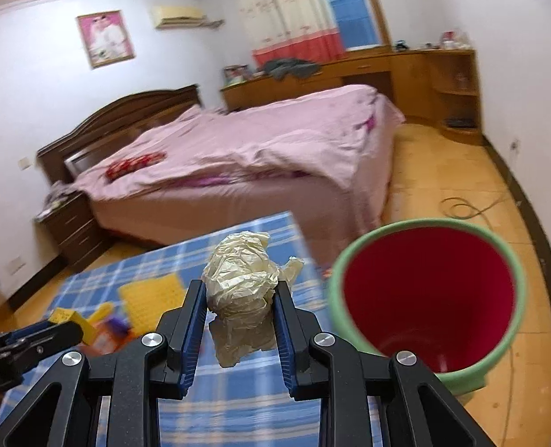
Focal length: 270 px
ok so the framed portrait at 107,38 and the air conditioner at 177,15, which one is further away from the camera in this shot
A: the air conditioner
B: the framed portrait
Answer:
A: the air conditioner
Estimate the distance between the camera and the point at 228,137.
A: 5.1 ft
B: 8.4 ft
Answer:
A: 5.1 ft
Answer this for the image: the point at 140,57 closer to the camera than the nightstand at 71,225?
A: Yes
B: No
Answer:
B: No
